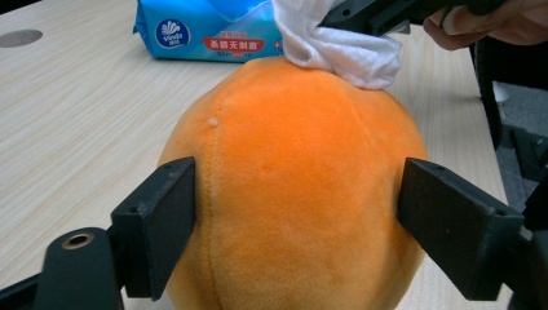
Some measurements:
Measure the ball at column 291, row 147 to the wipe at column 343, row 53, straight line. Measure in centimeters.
About 5.1 centimetres apart.
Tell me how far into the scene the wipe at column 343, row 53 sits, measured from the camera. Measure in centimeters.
Roughly 10.8 centimetres.
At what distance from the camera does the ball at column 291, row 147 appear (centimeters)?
It's roughly 8.1 centimetres from the lens.
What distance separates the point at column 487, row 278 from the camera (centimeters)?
Its depth is about 6.2 centimetres.
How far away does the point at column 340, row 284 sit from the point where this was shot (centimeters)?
Maybe 7.3 centimetres.
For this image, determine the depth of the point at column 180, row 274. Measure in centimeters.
About 8.5 centimetres from the camera.
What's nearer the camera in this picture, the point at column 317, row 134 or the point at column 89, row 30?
Should be the point at column 317, row 134.
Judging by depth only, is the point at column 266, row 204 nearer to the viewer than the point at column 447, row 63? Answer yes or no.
yes
